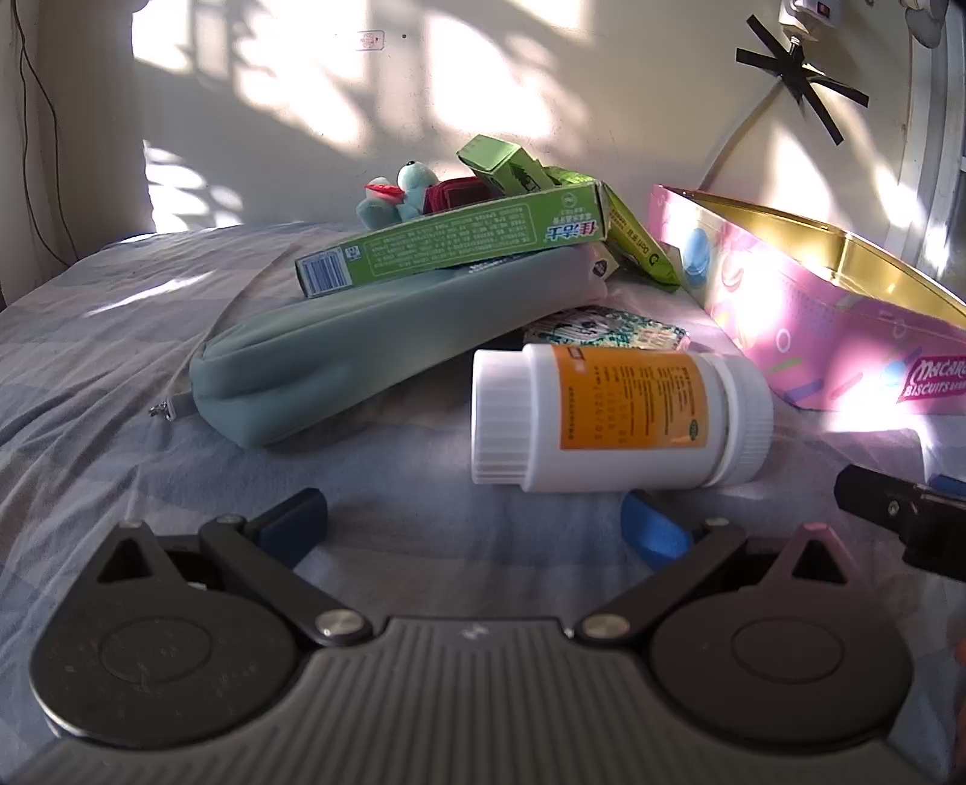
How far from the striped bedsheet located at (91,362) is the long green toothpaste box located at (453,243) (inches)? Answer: approx. 10.1 inches
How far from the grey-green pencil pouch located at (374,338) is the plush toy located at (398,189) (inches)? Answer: approx. 10.8 inches
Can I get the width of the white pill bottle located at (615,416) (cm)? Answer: approx. 4.7 centimetres
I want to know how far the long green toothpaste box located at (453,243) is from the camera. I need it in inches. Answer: approx. 9.6 inches
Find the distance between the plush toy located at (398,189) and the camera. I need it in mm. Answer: approx. 387 millimetres
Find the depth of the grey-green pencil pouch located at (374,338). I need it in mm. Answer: approx. 169 millimetres
